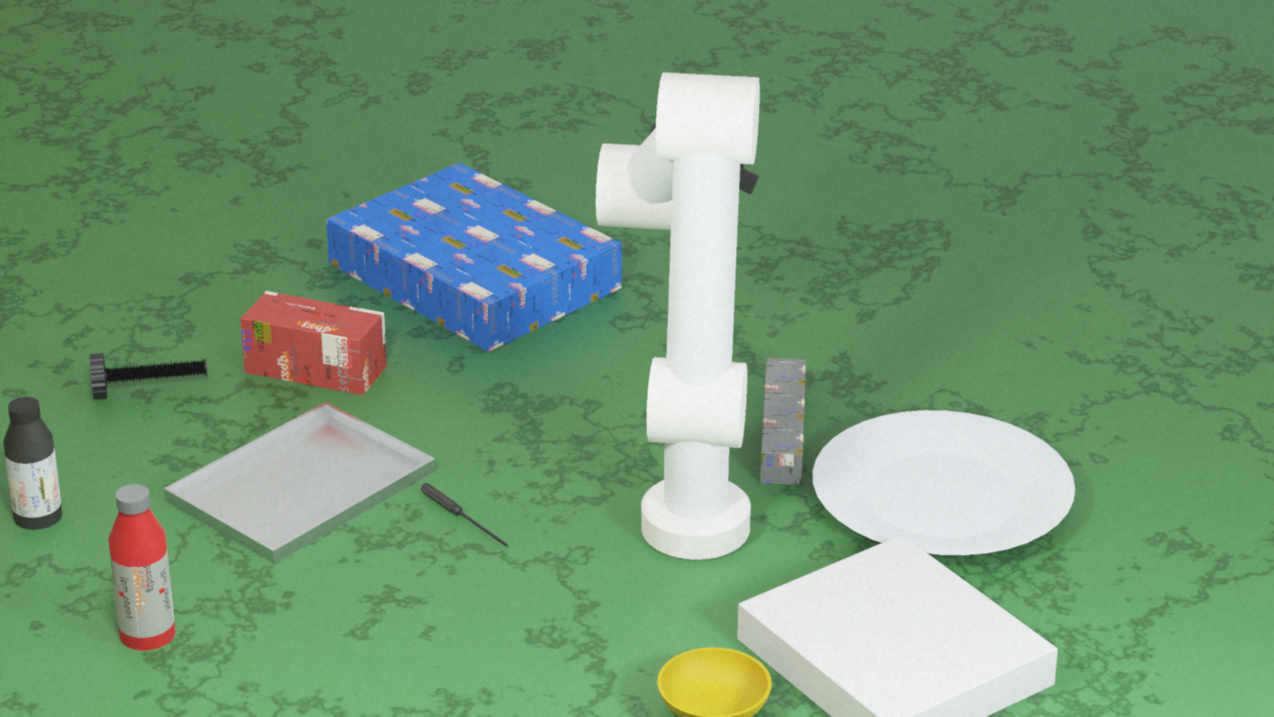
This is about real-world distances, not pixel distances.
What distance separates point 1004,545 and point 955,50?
117.8cm

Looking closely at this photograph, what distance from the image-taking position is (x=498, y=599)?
2.70m

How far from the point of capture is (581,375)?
3.05 m

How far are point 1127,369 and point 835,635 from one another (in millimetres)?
640

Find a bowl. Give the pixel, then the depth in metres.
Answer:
(714, 683), 2.578 metres

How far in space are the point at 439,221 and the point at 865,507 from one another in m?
0.68

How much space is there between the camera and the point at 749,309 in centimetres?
317.0

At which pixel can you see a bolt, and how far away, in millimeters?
[137,372], 2999 millimeters

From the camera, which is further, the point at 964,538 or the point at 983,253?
the point at 983,253

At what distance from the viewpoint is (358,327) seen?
9.847ft

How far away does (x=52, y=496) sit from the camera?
9.149 ft

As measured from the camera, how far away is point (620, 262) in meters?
3.19

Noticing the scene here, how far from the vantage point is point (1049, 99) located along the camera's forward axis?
3.63 meters

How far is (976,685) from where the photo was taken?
251.7 centimetres

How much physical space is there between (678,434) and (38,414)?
623 millimetres

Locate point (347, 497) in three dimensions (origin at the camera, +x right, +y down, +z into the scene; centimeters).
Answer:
(-29.1, 13.9, 284.1)

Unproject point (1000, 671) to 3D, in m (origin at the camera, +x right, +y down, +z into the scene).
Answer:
(0.325, 0.280, 2.534)

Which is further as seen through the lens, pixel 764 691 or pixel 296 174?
pixel 296 174

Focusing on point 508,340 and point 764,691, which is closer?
point 764,691
